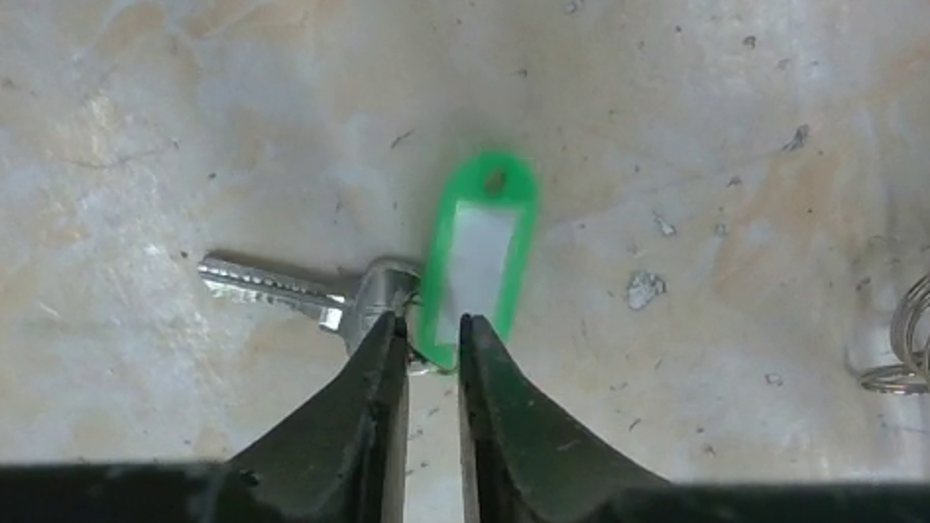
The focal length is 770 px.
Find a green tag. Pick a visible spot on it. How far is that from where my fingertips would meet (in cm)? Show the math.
Where the fingertips would meet: pixel (435, 336), depth ≈ 14.9 cm
Green tag: pixel (484, 231), depth ≈ 15.3 cm
Forward = object depth − fingertip depth = 15.3 − 14.9 = 0.4 cm
Right of the fingertips ≈ 1.0 cm
Down from the fingertips ≈ -2.0 cm
Distance = √(forward² + right² + down²) = √(0.4² + 1.0² + (-2.0)²) = 2.3 cm
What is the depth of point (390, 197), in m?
0.157
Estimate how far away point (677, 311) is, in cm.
16.7
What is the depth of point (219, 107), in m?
0.151
